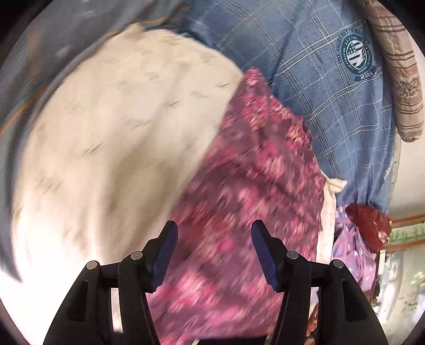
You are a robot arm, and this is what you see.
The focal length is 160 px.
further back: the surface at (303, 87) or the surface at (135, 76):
the surface at (303, 87)
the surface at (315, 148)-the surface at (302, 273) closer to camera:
the surface at (302, 273)
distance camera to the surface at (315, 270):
0.063 metres
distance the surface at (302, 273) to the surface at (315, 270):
0.015 metres
